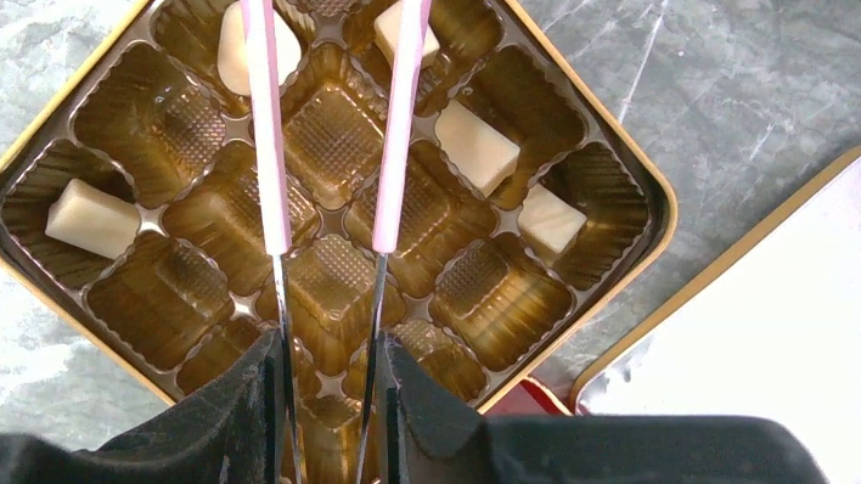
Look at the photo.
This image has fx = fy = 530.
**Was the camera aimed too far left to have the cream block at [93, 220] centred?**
no

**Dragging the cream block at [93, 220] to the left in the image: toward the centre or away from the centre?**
away from the centre

